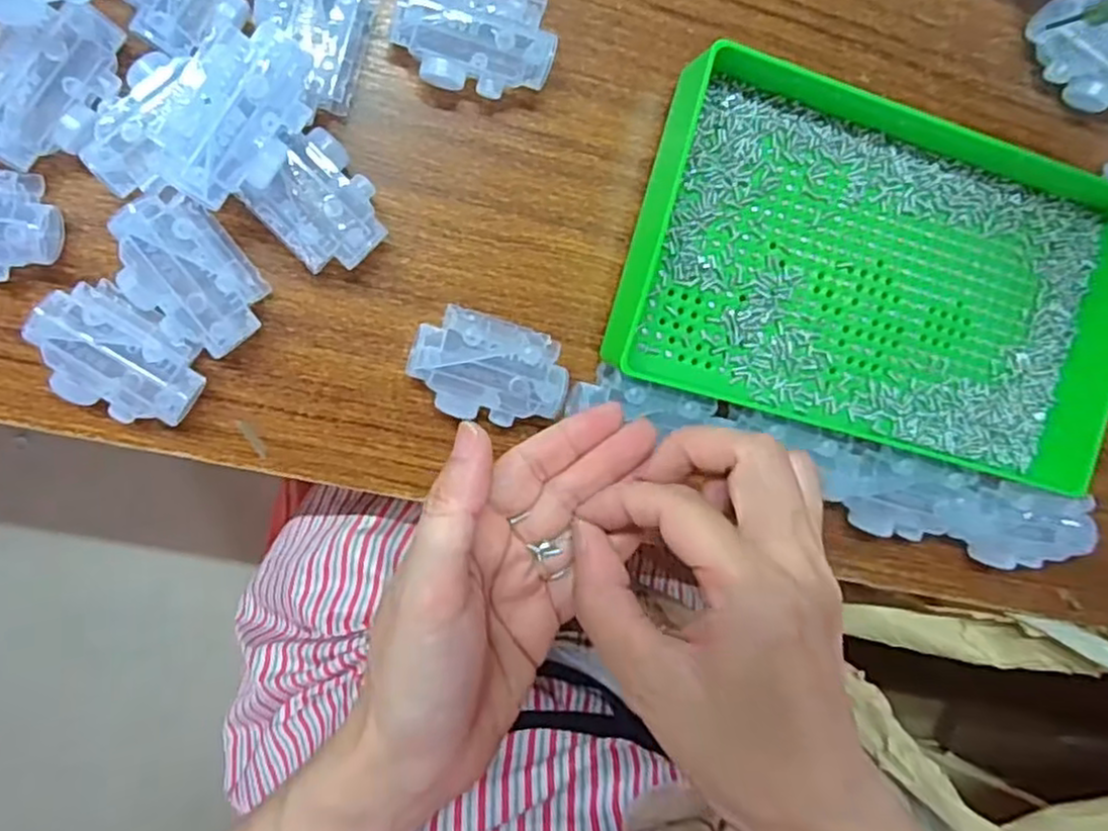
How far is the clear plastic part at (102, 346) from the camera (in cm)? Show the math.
Endpoints: (41, 302), (179, 425)
True size ≈ 7.7 cm
Size in pixels = √((179 - 41)² + (425 - 302)²) = 185 px
Focal length ≈ 710 px
Distance from the camera = focal length × true size / size in pixels = 710 × 7.7 / 185 = 29.6 cm
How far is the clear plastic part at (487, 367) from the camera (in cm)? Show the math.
Endpoints: (411, 347), (567, 396)
True size ≈ 7.4 cm
Size in pixels = √((567 - 411)² + (396 - 347)²) = 164 px
Distance from the camera = focal length × true size / size in pixels = 710 × 7.4 / 164 = 32.0 cm
